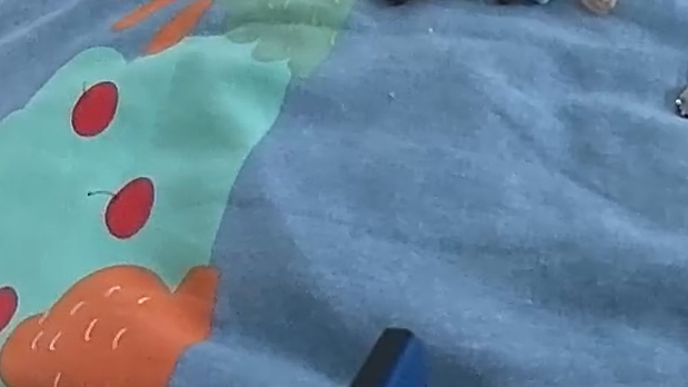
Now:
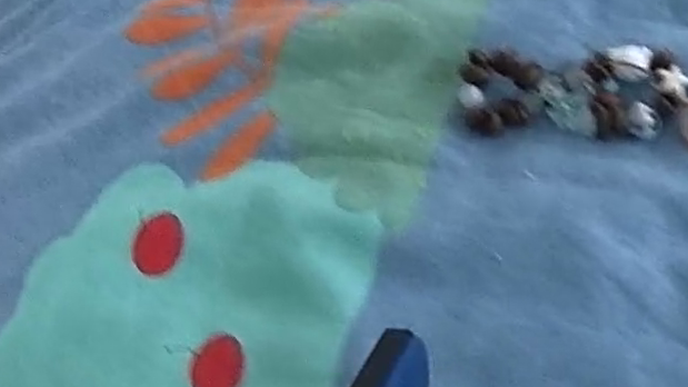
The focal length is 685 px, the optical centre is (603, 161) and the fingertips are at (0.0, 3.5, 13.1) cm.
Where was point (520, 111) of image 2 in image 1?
out of view
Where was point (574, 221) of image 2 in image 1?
[467, 65]
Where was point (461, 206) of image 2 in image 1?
[366, 56]
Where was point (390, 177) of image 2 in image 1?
[305, 36]
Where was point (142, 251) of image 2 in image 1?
[80, 116]
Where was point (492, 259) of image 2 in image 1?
[388, 97]
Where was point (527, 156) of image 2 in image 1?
[430, 17]
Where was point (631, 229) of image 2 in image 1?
[522, 73]
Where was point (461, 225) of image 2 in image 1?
[363, 71]
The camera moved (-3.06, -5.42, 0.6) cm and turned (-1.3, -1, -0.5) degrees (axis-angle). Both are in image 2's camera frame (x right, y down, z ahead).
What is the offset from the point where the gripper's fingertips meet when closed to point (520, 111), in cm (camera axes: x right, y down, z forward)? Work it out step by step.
Match in image 1: out of view, so can't triangulate
Estimated depth ≈ 22.7 cm
Right of the camera = (x - centre x) * depth / focal length = (520 - 603) * 22.7 / 685 = -2.8 cm
Down from the camera = (y - centre y) * depth / focal length = (111 - 161) * 22.7 / 685 = -1.7 cm
Offset = (right, down, depth) - fingertips = (-2.8, -1.7, 22.7) - (0.0, 3.5, 13.1) = (-2.8, -5.2, 9.6) cm
Would the fingertips close on that exact spot? no
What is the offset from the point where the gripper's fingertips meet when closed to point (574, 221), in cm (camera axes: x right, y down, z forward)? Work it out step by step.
Match in image 1: (467, 65)
Lens distortion: small
Without the rotation = (467, 65) rotated by (1.3, 1, 0.5) degrees = (480, 48)
Parallax in y = 48 - 221 = -173 px
Pixels from centre = 48 - 161 = -113 px
Depth = (focal length * move down - pixels from centre * move ahead) / parallax = (685 * (-5.42) - (-113) * 0.6) / (-173) = (-3712.7 - (-67.8)) / (-173) = -3644.9 / (-173) = 21.1 cm
Right of the camera = (x - centre x) * depth / focal length = (574 - 603) * 21.1 / 685 = -0.9 cm
Down from the camera = (y - centre y) * depth / focal length = (221 - 161) * 21.1 / 685 = 1.8 cm
Offset = (right, down, depth) - fingertips = (-0.9, 1.8, 21.1) - (0.0, 3.5, 13.1) = (-0.9, -1.7, 8.0) cm
Would the fingertips close on that exact spot? no
